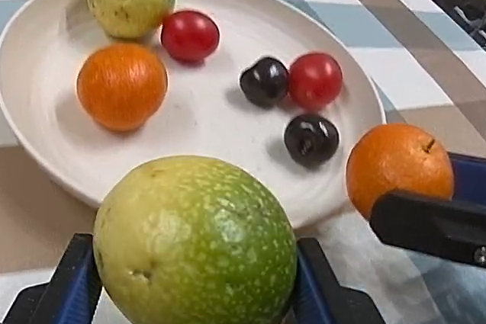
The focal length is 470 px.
**Does the green fruit at column 192, row 244 fail to be nearer the camera than the red tomato at column 188, row 33?
A. yes
B. no**
B.

**Is the sign of range_to(the green fruit at column 192, row 244) minus range_to(the red tomato at column 188, row 33) negative or positive?
A. positive
B. negative**
B.

**When the orange at column 120, row 82 is dragged toward the photo's centre, which side of it trails, right or left?
A. left
B. right**
A.

**In OpenGL-style texture coordinates with v = 0 at the bottom of the image, which has the smaller v, the orange at column 120, row 82 or the red tomato at column 188, row 33?
A. the orange
B. the red tomato**
A.

